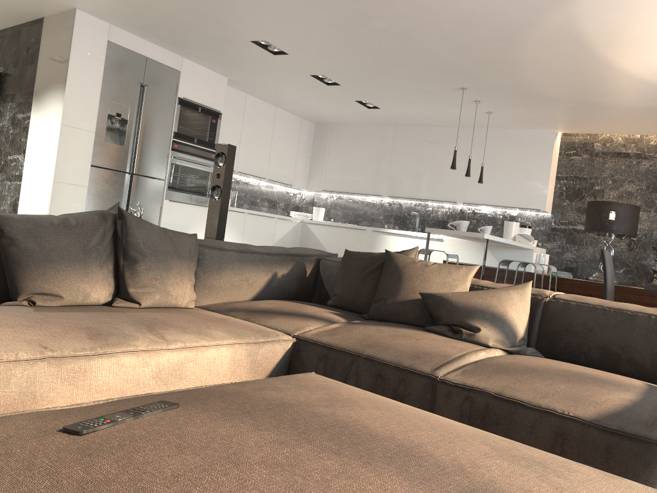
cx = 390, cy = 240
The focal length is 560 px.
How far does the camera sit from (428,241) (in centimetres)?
546

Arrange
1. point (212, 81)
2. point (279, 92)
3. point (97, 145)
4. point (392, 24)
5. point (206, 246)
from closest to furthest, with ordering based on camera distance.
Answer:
point (206, 246) < point (392, 24) < point (97, 145) < point (212, 81) < point (279, 92)

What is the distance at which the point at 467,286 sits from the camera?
2.64 m

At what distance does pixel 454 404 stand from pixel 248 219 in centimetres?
593

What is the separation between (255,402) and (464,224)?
4.69 metres

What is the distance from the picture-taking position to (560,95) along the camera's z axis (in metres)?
5.66

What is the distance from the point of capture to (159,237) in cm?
228

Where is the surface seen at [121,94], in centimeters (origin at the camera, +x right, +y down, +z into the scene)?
(-261, -142, 547)

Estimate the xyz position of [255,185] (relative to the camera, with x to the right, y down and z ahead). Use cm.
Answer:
(-196, -80, 819)

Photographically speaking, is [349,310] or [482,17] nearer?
[349,310]

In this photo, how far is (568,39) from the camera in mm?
4254

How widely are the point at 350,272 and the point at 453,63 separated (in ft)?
9.58

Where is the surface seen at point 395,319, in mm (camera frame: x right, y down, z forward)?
(22, 357, 2567)

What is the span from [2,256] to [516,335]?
1.91 m

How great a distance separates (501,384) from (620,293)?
505 cm

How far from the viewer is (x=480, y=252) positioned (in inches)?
278

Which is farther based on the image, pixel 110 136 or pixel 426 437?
pixel 110 136

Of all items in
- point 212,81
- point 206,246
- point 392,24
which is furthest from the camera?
point 212,81

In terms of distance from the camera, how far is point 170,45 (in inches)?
225

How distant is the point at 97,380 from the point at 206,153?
5.30 metres

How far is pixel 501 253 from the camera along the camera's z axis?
6940 mm

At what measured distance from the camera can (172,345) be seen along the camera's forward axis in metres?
1.80

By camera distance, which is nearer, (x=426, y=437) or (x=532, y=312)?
(x=426, y=437)
